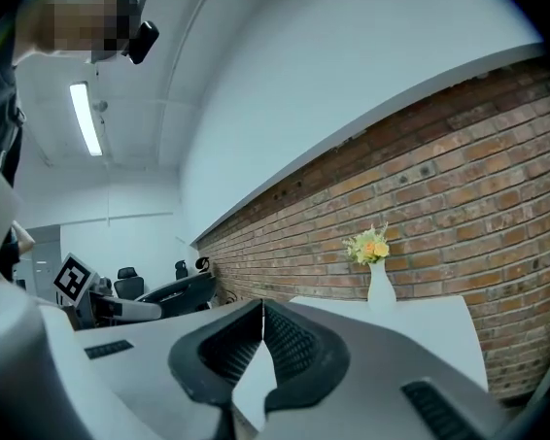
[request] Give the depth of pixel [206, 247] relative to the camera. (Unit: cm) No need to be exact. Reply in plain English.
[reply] Looking through the camera, pixel [206, 247] is about 202 cm away.
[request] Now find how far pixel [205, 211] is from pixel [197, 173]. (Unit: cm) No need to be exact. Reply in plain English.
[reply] The segment joining pixel [197, 173] and pixel [205, 211] has a length of 53 cm.
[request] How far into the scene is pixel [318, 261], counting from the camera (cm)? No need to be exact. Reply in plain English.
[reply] The distance from the camera to pixel [318, 261] is 71 cm.
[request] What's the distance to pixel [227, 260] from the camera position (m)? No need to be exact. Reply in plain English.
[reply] Looking through the camera, pixel [227, 260] is about 1.48 m away.
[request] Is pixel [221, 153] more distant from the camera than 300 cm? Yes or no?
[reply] no
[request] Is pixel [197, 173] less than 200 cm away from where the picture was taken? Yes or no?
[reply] yes
